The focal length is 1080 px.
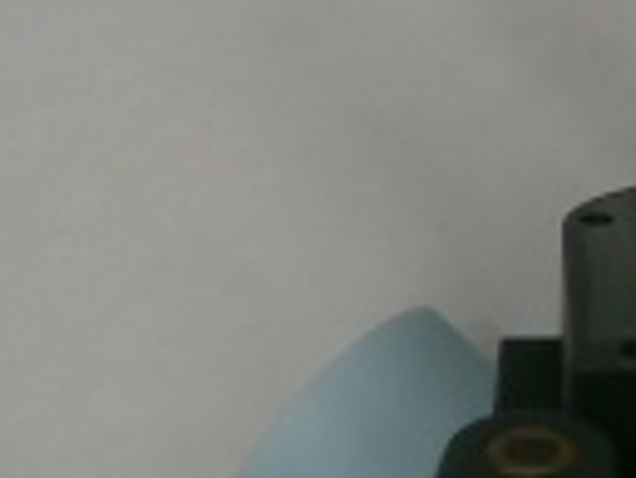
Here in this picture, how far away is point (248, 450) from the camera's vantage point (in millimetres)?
127

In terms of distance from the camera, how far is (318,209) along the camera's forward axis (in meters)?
0.137

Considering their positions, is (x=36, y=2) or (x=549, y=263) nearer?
(x=549, y=263)

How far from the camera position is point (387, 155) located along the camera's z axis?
0.138 metres

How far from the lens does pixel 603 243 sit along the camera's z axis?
0.296ft

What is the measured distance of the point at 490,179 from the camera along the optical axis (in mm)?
135

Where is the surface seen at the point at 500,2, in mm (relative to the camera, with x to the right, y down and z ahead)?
(25, -32, 145)

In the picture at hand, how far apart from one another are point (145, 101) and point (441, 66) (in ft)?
0.127

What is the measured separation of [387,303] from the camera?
5.16 inches

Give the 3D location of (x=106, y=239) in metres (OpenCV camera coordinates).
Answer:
(-0.025, 0.000, 0.141)

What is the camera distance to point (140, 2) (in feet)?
0.504

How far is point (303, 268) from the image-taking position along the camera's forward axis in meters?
0.135

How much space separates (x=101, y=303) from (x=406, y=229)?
0.124ft

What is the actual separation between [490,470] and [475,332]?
60 millimetres

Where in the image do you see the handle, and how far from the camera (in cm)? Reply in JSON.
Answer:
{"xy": [347, 455], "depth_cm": 9.1}

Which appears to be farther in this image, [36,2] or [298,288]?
[36,2]

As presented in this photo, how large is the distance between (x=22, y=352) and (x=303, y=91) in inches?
1.84
